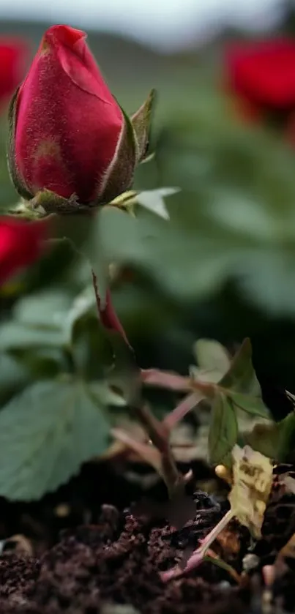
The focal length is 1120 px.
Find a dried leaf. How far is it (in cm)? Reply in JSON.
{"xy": [250, 487], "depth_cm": 23.4}
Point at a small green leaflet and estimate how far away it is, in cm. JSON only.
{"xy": [222, 429], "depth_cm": 23.8}
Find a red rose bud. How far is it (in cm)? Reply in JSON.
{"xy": [72, 129], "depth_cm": 21.4}
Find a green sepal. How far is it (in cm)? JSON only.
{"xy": [12, 151], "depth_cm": 21.9}
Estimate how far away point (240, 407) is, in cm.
24.3
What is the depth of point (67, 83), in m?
0.21
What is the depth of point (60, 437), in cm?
28.9
